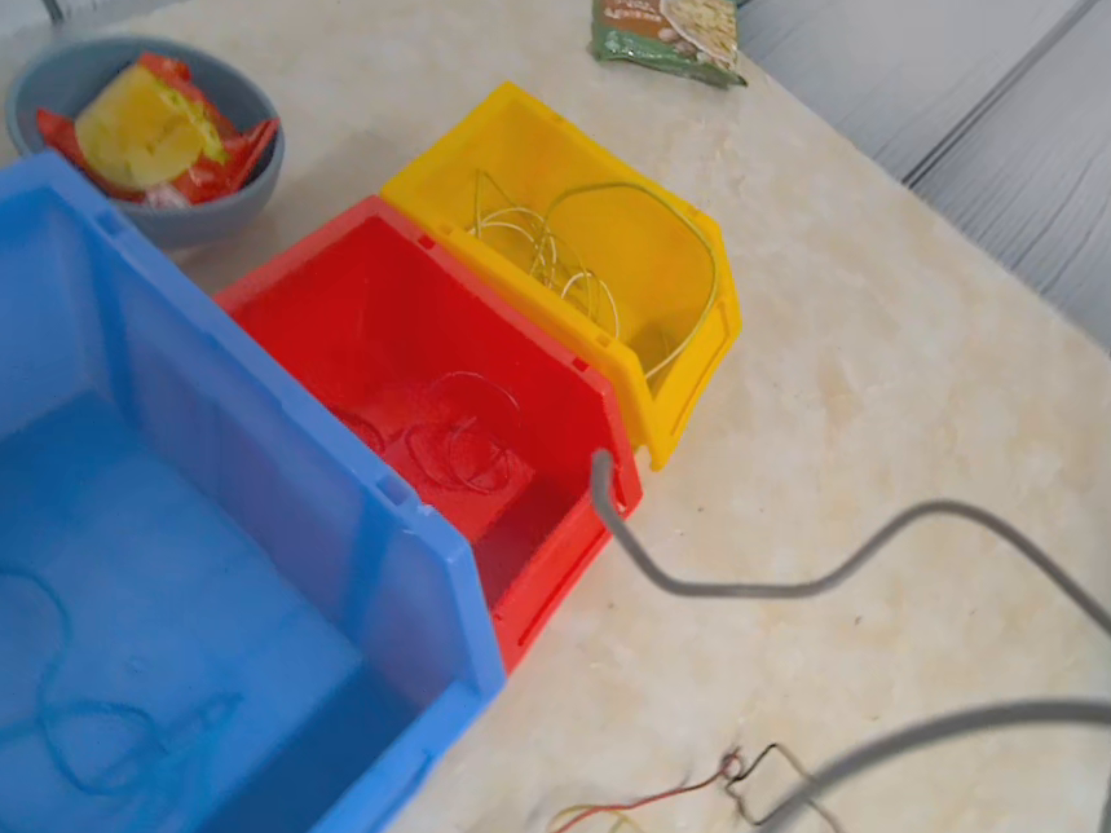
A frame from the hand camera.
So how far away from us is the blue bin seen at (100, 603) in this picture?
around 33.9 cm
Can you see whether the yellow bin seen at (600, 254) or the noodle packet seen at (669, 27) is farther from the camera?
the noodle packet
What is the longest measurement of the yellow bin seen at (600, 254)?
around 18.1 cm
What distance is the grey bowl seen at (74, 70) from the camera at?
around 42.0 cm
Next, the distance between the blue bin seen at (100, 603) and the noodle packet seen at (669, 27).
around 55.3 cm
